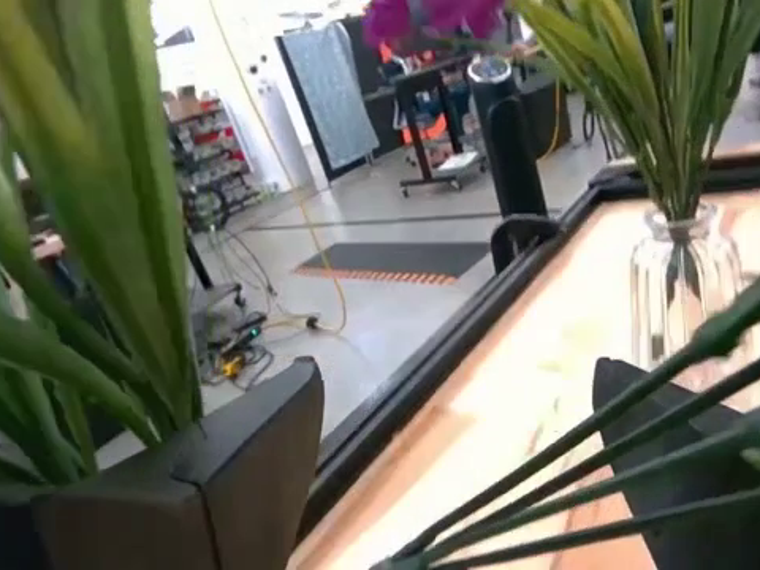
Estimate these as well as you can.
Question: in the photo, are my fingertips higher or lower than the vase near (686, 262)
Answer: lower

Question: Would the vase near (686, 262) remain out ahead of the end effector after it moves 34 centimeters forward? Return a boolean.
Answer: false

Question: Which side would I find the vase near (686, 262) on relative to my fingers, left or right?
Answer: right

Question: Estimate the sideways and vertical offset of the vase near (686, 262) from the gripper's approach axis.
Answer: 13.4 centimeters right, 2.3 centimeters down

